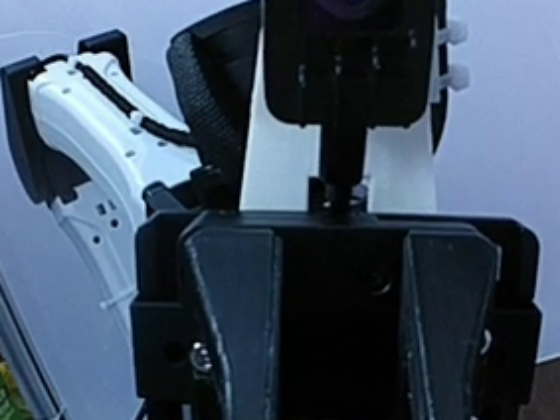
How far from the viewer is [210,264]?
13.3 cm

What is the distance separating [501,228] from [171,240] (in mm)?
81

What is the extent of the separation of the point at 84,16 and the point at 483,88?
15.98 inches

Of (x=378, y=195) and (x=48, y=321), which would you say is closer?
(x=378, y=195)

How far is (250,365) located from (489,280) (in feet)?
0.17

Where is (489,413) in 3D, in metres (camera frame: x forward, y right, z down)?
(0.160, 0.053, 0.051)

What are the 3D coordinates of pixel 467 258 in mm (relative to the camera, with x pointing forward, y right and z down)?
(133, 38, 10)

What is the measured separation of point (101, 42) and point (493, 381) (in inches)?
14.60

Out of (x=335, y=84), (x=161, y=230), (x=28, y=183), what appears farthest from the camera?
(x=28, y=183)

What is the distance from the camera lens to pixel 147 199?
0.31m

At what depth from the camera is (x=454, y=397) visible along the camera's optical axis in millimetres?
103

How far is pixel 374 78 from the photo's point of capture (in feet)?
0.45

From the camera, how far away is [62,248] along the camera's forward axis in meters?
0.71

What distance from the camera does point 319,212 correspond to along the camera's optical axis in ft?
0.53

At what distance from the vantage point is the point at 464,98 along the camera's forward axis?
2.153ft

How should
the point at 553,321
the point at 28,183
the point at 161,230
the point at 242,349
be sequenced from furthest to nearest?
the point at 553,321, the point at 28,183, the point at 161,230, the point at 242,349

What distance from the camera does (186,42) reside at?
230 millimetres

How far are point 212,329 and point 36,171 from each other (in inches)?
15.26

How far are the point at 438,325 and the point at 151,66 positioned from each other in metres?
0.58

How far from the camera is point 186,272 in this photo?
134 millimetres

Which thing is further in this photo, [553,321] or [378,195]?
[553,321]

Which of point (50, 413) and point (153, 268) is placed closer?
point (153, 268)

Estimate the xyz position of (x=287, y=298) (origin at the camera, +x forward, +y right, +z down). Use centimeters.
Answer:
(15.0, 0.2, 2.0)
